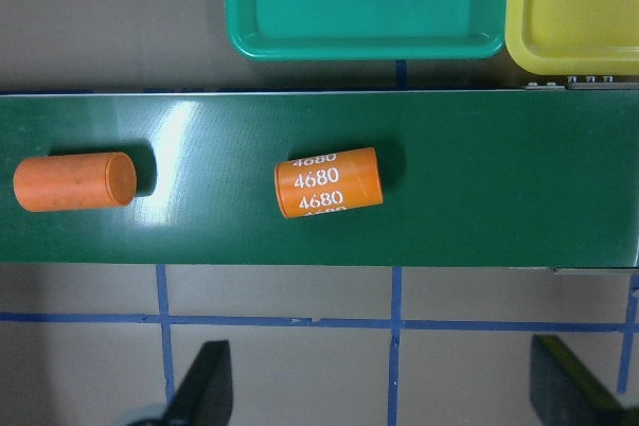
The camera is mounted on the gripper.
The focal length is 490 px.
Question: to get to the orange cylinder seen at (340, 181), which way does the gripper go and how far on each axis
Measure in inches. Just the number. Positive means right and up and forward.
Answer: -0.5, 1.0, 8.9

